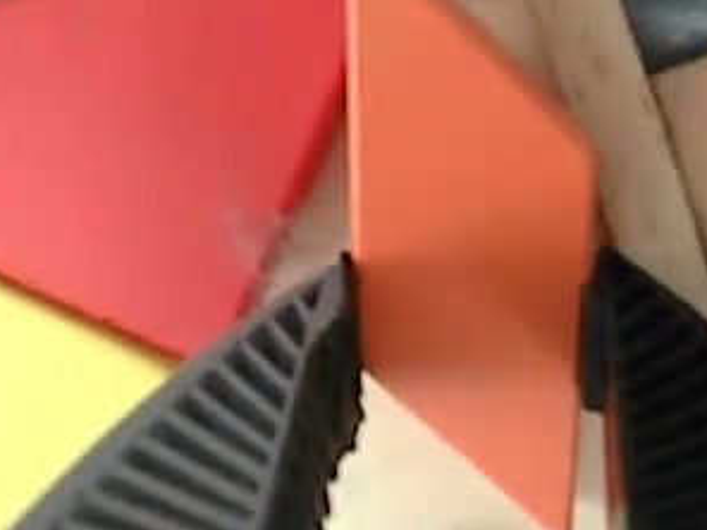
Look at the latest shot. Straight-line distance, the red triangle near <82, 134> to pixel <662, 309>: 7 cm.
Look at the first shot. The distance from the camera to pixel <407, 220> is 12 cm.
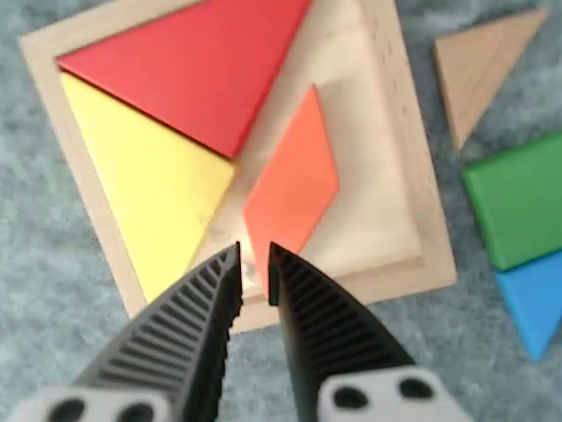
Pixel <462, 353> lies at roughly 16 cm from the camera.
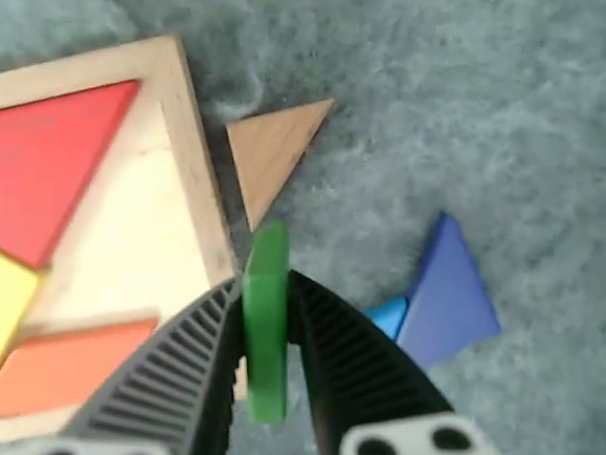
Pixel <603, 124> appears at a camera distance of 16 cm.
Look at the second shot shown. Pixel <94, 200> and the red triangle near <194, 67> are 6 cm apart.
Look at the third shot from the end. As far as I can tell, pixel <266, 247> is 13 cm from the camera.
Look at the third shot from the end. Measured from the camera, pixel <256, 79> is 12 cm away.
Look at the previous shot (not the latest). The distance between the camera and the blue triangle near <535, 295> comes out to 14 cm.
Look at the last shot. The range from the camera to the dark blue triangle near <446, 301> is 16 cm.
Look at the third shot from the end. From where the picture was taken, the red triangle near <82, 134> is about 13 cm away.
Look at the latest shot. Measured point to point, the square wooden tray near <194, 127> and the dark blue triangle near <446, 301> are 10 cm apart.
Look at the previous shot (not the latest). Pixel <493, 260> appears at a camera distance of 14 cm.
